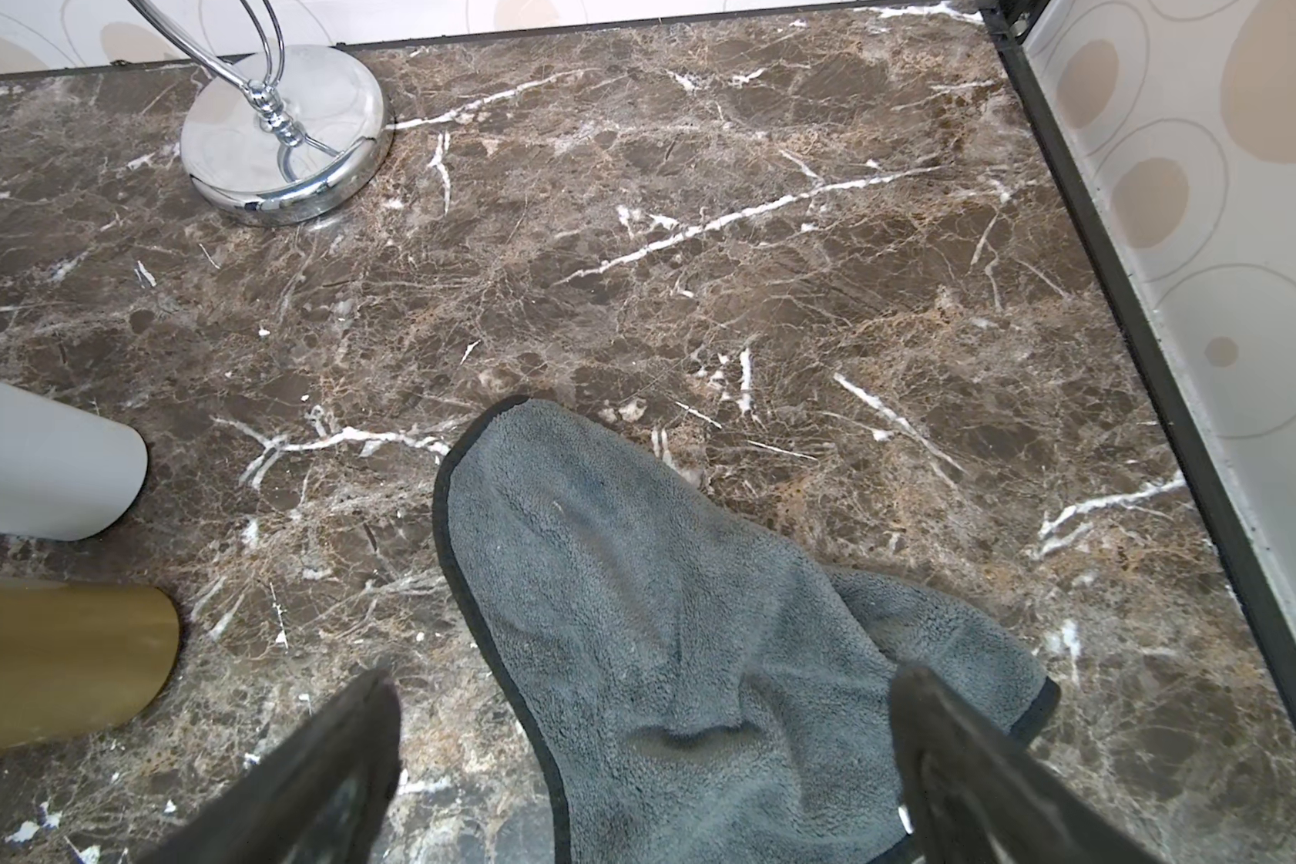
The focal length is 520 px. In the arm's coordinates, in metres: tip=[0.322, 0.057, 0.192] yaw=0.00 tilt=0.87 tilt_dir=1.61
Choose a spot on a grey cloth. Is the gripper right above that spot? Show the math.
Grey cloth: at (694, 666)
Going straight down, the gripper lands at: (658, 659)
Gap right in the image: about 0.016 m
Gap up in the image: about -0.002 m
Image right, in the arm's axes = (cos(yaw), sin(yaw)) = (cos(0.00), sin(0.00)) = (1.000, 0.000)
Image up, in the arm's axes = (-sin(yaw), cos(yaw)) = (0.000, 1.000)
Move = gap right * image right + gap up * image up = 0.016 * (1.000, 0.000) + (-0.002) * (0.000, 1.000) = (0.016, -0.002) m
Target = tip + move = (0.322, 0.057) + (0.016, -0.002) = (0.338, 0.055) m
Distance to move = sqrt(0.016^2 + (-0.002)^2) = 0.016 m
Lined up (within 0.02 m)? 0.016 < 0.02, so yes
